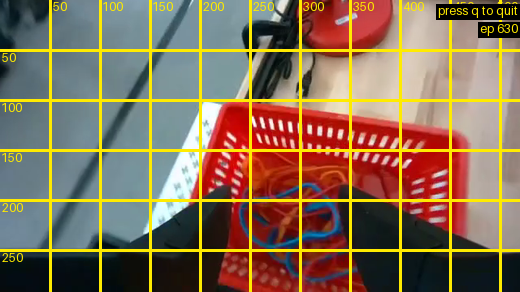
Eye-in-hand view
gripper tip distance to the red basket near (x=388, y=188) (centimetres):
12
